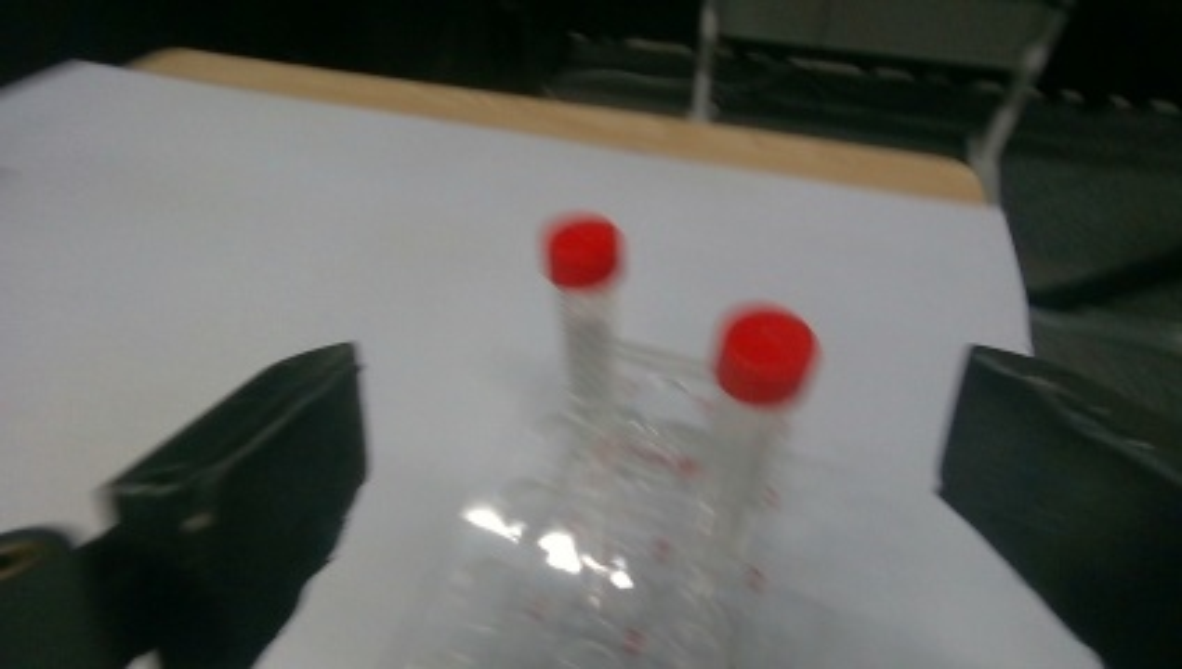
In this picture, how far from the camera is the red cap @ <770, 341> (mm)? That's 127 millimeters.
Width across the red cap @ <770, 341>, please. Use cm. Roughly 1.9 centimeters.
